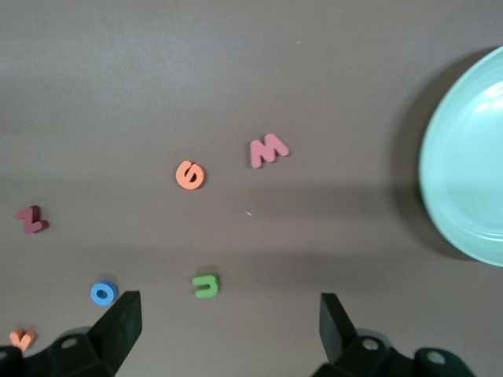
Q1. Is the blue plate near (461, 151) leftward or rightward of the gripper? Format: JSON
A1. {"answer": "right"}

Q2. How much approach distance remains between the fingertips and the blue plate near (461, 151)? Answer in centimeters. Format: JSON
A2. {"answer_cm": 11.5}

